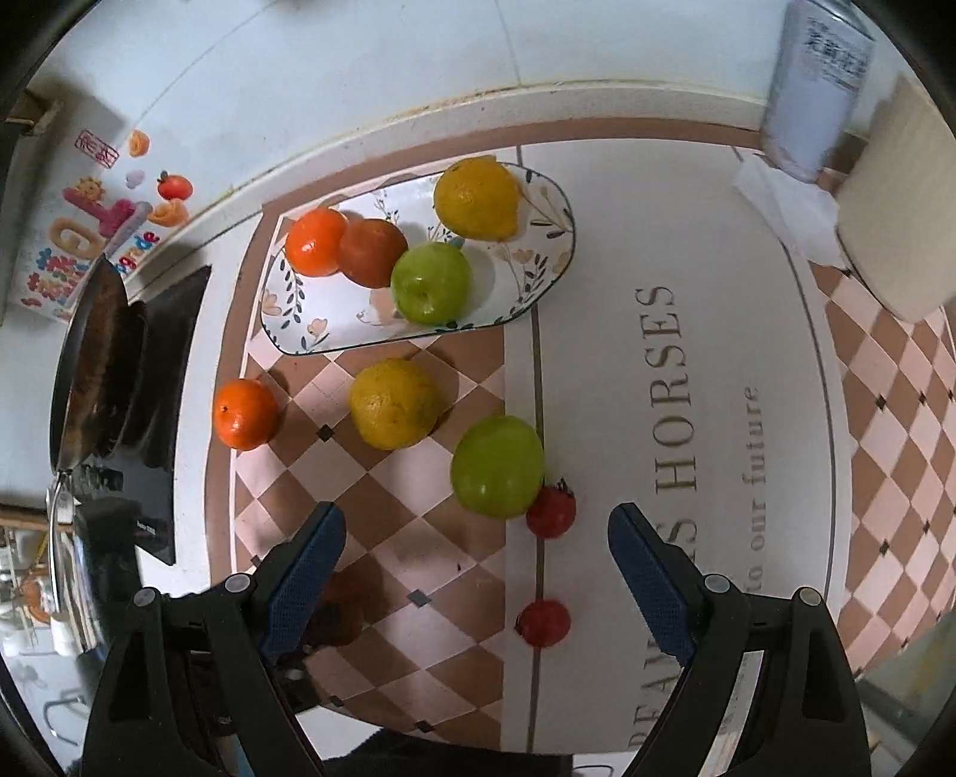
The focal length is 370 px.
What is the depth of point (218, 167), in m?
0.301
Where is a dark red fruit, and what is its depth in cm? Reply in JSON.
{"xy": [542, 624], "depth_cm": 18.8}
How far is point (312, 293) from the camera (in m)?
0.305
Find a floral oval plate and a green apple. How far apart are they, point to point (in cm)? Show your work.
Floral oval plate: pixel (306, 314), depth ~ 30.0 cm
Green apple: pixel (499, 457), depth ~ 19.1 cm
Offset across the image ~ 19.7 cm
Depth offset = 30.0 - 19.1 = 10.9 cm
Distance = sqrt(offset across the image**2 + depth offset**2) = sqrt(19.7**2 + 10.9**2) = 22.5 cm
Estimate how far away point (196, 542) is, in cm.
30.5
